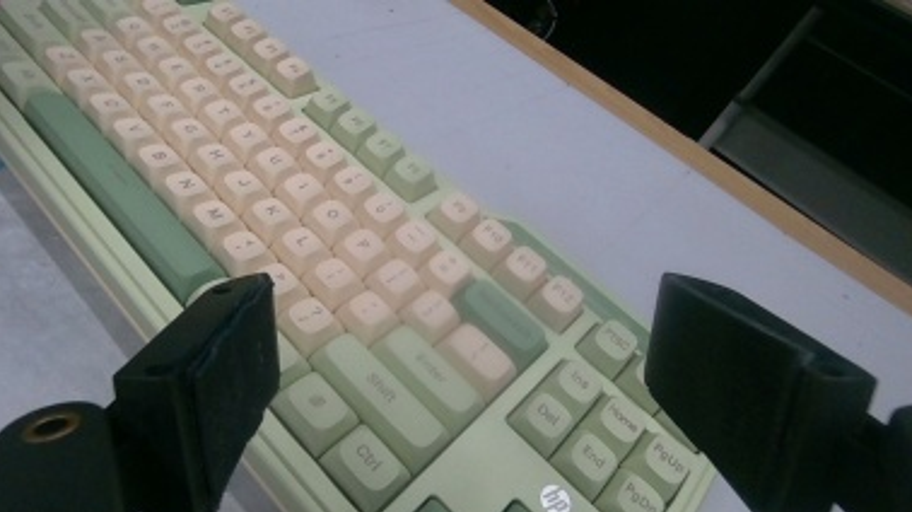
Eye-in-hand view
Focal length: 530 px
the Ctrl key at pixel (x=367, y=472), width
About 2.2 cm, judging by the image.
